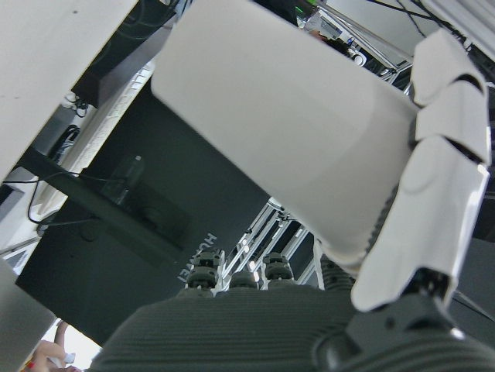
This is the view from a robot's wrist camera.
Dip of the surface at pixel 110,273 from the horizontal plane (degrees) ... 83
